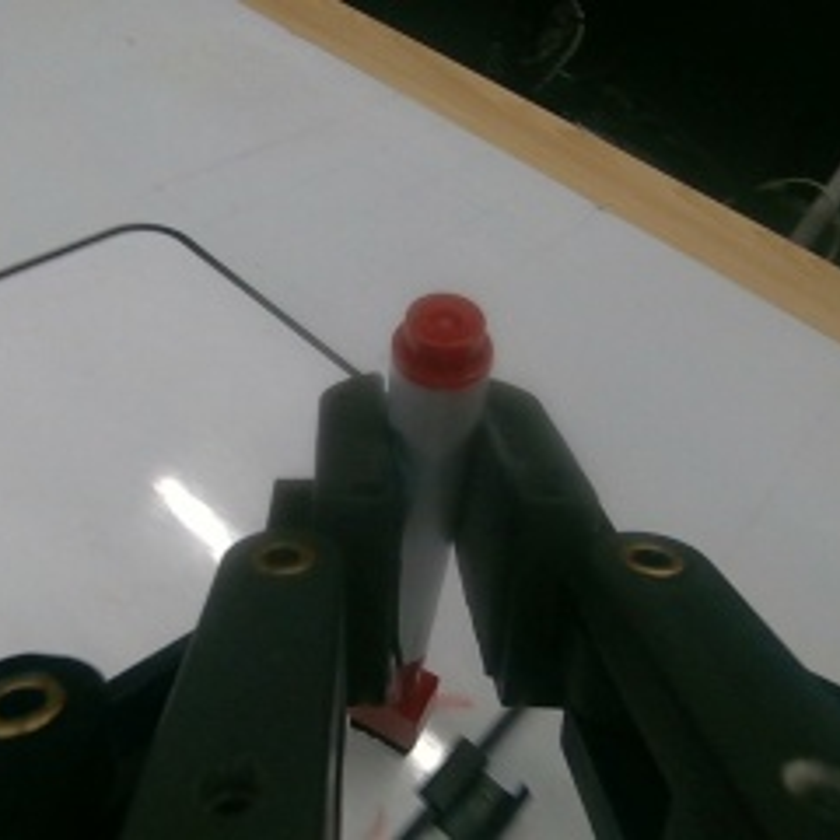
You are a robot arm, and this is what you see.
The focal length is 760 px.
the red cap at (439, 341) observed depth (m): 0.08
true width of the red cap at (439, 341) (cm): 1
